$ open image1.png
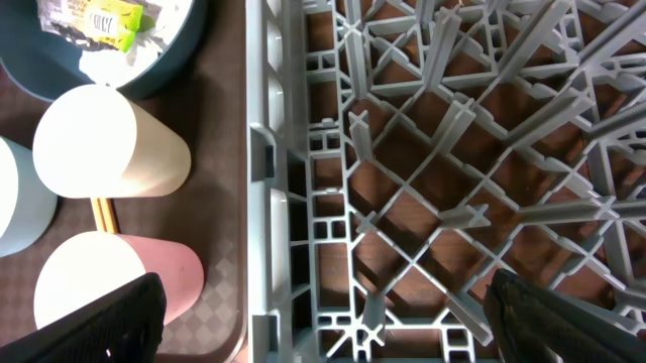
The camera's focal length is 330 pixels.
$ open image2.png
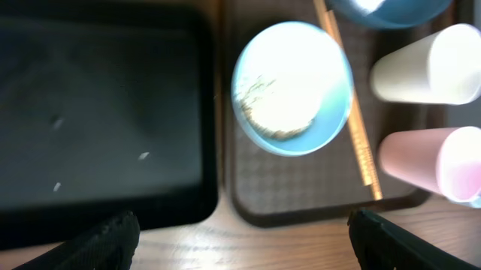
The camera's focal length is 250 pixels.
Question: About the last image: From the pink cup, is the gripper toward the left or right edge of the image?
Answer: left

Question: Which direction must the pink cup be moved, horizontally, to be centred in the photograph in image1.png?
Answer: right

